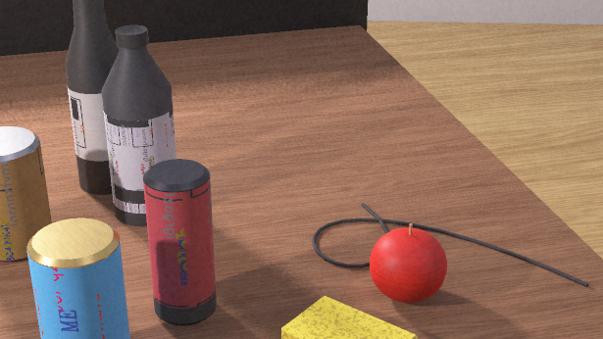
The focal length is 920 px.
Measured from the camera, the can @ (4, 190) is 81.9 centimetres away.
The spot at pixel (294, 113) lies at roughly 117.4 centimetres from the camera.
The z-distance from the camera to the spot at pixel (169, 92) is 88.0 centimetres.
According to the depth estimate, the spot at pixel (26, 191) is 83.2 centimetres from the camera.
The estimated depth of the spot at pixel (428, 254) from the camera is 77.2 centimetres.
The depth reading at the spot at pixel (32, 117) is 116.2 centimetres.
